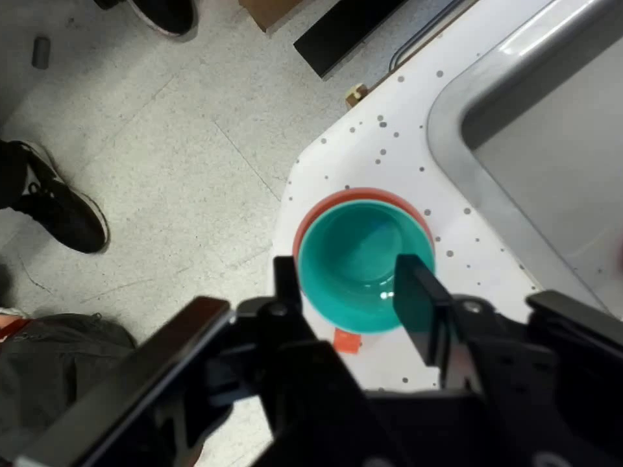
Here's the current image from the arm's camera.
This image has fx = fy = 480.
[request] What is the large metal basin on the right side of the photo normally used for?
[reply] Washing things
[request] Of the two, point <172, 42> and the blue cup seen at <352, 257>, which one is farther back? Reply in plain English.
[reply] Looking at point <172, 42> and the blue cup seen at <352, 257>, the one further back is point <172, 42>.
[request] Need depth of the orange cup seen at <326, 203> from the camera. Reply in plain English.
[reply] The orange cup seen at <326, 203> has a depth from the camera of 0.207m.
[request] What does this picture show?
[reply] A black robotic gripper is positioned over a teal cup and an orange-red one on a white speckled surface next to a metal basin.
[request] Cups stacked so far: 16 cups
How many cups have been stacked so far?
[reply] 16 cups
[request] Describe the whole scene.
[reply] Seen from above, a black gripper reaches toward a teal cup that overlaps an orange-red one on a white surface with grey spots. A metal basin is on the right side of the surface. On the left is a pale floor with black shoes and a dark bag-like item.
